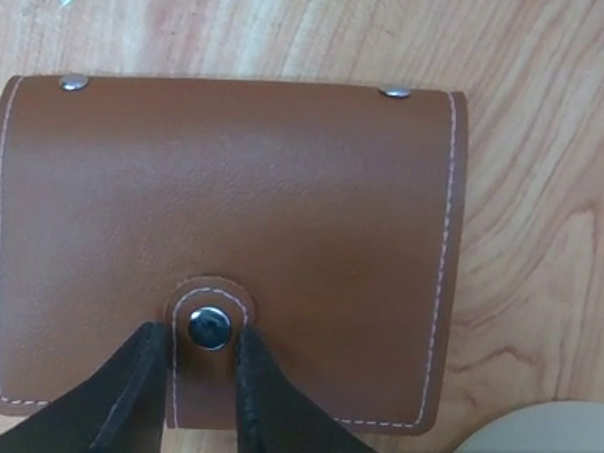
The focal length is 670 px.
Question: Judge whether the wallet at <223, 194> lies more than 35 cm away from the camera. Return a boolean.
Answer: False

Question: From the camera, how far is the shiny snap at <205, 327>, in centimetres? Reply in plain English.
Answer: The depth of the shiny snap at <205, 327> is 14.8 cm.

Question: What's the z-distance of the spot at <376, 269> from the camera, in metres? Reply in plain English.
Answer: Along the camera's viewing axis, the spot at <376, 269> is 0.153 m out.

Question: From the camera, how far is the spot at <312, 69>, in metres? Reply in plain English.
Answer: The distance from the camera to the spot at <312, 69> is 0.166 m.

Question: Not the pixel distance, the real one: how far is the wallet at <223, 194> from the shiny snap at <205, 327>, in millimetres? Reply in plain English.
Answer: Measured in 3D, the distance from the wallet at <223, 194> to the shiny snap at <205, 327> is 30 mm.

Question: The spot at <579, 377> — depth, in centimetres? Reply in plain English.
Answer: The range from the camera to the spot at <579, 377> is 18.0 cm.

